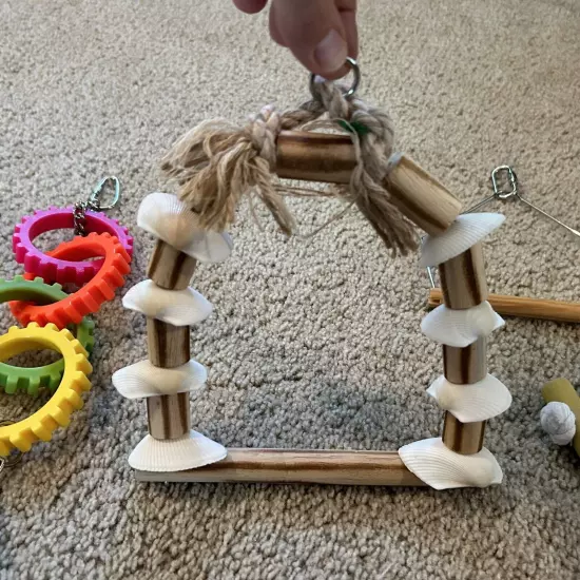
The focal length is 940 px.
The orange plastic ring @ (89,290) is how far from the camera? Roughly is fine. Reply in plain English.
Roughly 0.47 metres.
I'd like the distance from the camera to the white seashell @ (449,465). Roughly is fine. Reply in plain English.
Around 0.42 metres.
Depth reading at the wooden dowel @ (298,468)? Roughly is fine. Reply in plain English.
The depth is 0.42 metres.
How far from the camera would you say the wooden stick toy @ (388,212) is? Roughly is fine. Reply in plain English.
I'd estimate 0.36 metres.
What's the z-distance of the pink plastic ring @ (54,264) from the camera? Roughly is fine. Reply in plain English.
0.49 metres, roughly.
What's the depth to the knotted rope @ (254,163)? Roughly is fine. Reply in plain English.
Its depth is about 0.35 metres.
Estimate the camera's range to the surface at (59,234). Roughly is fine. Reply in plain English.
The depth is 0.53 metres.
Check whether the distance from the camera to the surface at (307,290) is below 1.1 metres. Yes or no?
yes
